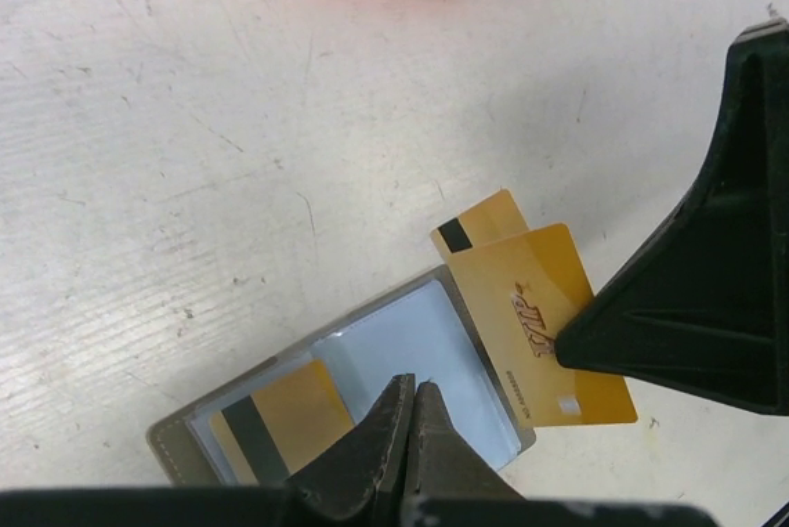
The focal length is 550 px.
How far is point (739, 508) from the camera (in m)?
0.352
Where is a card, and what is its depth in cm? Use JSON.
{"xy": [524, 285], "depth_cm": 20.8}
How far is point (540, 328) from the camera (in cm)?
21.3
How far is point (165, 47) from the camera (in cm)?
22.8
